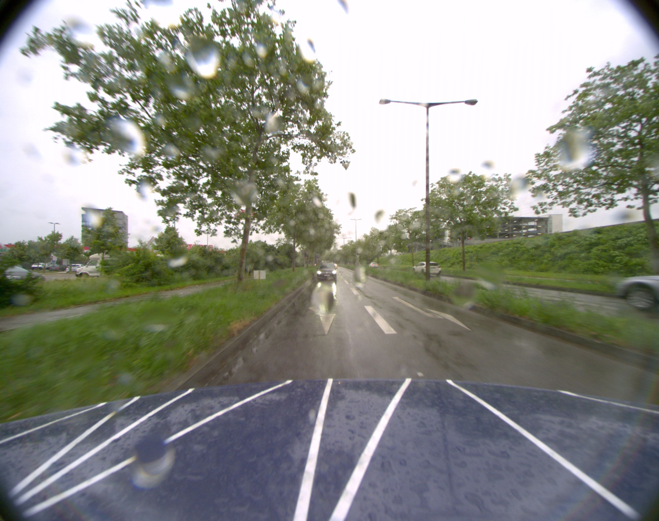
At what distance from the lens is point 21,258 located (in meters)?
44.5

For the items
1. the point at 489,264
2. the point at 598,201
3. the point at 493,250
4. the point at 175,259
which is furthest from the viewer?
the point at 493,250

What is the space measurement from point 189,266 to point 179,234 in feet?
39.4

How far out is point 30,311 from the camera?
309 inches

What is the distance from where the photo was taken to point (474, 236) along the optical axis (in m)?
25.8

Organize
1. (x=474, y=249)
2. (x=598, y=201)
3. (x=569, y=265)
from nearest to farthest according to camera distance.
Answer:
(x=598, y=201) < (x=569, y=265) < (x=474, y=249)

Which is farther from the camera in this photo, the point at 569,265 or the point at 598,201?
the point at 569,265

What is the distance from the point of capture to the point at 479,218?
68.1 feet

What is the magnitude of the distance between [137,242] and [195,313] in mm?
11294

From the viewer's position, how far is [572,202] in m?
13.3

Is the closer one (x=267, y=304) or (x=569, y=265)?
(x=267, y=304)

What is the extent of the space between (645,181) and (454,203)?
1432 centimetres

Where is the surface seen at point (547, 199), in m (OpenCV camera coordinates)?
(13.13, -3.88, 14.02)

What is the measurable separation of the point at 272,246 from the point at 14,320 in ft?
105

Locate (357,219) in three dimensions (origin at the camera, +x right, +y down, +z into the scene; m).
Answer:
(5.44, -8.79, 46.75)

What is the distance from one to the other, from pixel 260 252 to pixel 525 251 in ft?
130

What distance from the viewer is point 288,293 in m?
11.0

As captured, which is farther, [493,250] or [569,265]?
[493,250]

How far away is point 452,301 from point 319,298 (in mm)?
5468

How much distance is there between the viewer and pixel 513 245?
3861 cm

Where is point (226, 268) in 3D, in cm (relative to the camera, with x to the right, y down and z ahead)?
(-1110, 52, 2462)

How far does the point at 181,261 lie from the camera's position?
1805 cm

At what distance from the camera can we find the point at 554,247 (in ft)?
101
